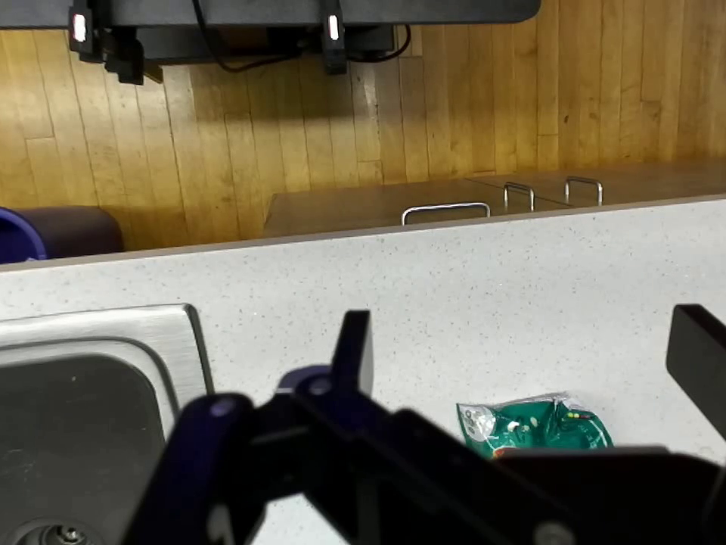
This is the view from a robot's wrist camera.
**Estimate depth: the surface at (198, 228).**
52.7 inches

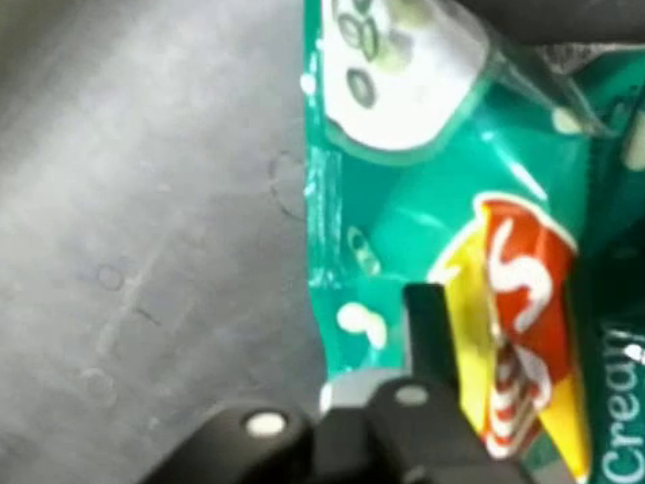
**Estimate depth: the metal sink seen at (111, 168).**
9.0 inches

